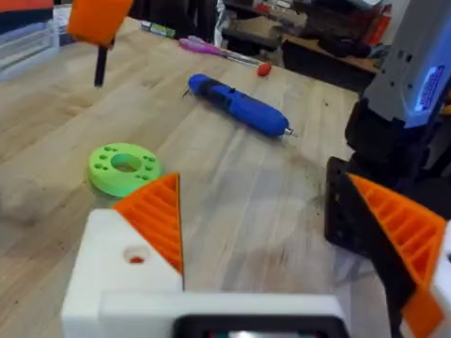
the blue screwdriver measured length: 8.5 inches.
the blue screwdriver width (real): 1.7 inches.
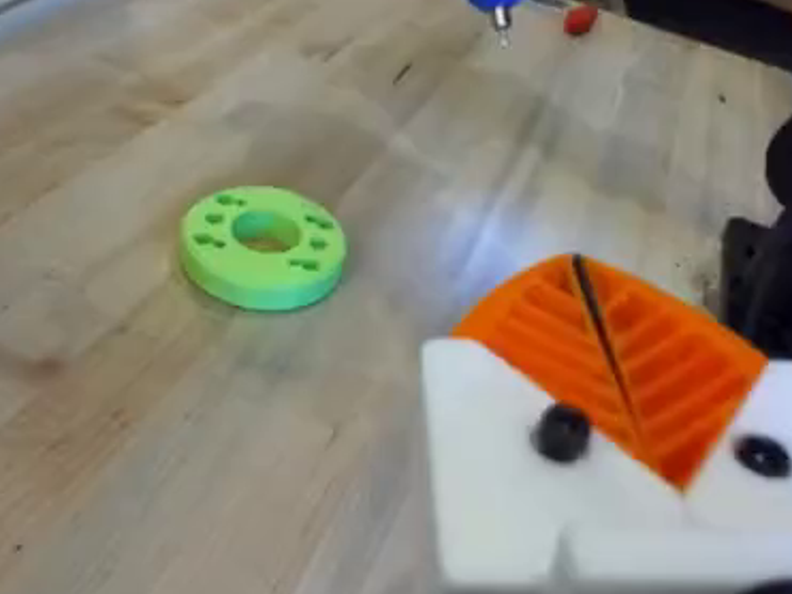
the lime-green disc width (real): 3.3 inches.
